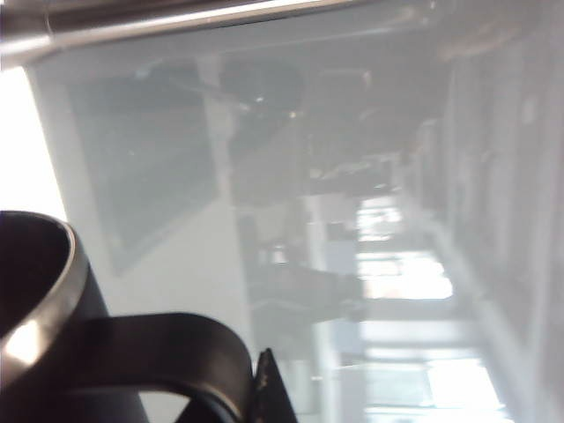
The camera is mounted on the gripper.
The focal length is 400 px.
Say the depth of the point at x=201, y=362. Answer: 0.067 meters
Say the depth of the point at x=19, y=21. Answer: 0.217 meters
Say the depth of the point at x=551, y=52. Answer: 0.263 meters
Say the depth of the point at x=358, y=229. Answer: 0.323 meters
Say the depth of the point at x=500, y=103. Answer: 0.279 meters
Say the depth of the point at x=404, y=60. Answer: 0.277 meters
